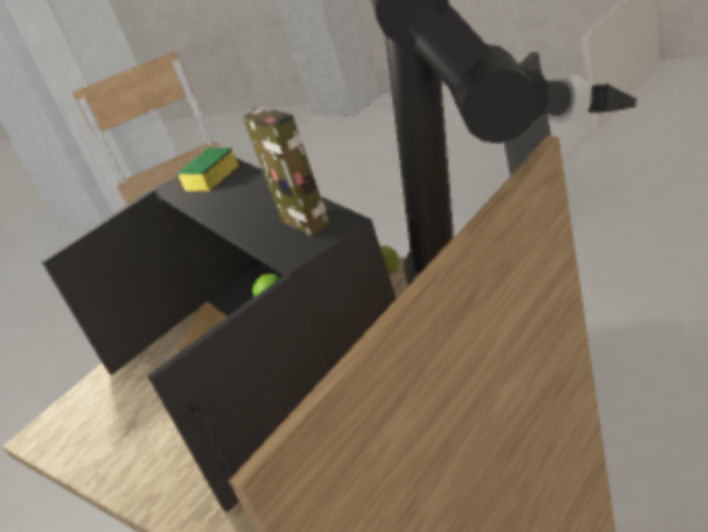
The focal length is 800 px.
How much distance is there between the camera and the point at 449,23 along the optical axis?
1.066m

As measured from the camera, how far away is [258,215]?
135.7 cm

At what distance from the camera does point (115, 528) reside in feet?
7.573

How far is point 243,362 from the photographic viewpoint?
115.2 cm

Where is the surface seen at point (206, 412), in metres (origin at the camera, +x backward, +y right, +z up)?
(-1.129, -0.207, -0.206)

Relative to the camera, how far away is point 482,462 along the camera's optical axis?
4.038ft

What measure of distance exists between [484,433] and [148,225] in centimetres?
77.4

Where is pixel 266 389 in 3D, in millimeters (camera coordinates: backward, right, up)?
(-1194, -130, -184)

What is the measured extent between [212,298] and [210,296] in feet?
0.038

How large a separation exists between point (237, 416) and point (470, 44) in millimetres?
617

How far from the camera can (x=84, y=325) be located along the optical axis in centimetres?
151.7

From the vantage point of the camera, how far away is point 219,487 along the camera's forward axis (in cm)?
118.0

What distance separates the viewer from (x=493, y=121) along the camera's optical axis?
103.9 cm

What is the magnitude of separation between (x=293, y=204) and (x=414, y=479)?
17.73 inches

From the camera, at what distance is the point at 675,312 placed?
2393mm

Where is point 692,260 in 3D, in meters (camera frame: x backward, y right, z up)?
(-2.569, 1.104, 0.017)
